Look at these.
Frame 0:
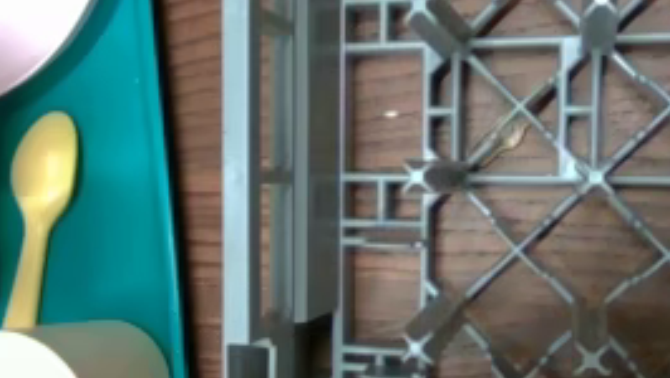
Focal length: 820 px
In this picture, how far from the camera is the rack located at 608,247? about 31.9 cm
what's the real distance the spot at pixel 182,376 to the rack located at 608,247 about 18.9 cm
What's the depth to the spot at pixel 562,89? about 31.6 cm
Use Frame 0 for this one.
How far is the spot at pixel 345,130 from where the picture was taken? about 33.7 cm
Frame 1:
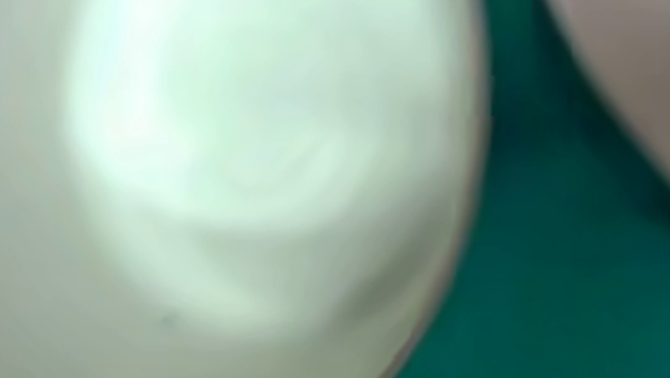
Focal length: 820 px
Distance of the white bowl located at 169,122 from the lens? about 17.5 cm
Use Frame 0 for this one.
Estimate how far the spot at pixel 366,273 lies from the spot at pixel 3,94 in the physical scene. about 18.7 cm
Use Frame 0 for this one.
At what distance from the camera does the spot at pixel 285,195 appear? about 29.4 cm
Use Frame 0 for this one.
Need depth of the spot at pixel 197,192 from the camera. about 37.0 cm
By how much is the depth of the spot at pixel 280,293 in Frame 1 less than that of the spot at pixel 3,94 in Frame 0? 21.3 cm
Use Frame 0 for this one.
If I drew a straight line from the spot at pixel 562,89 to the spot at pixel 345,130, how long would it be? about 8.6 cm
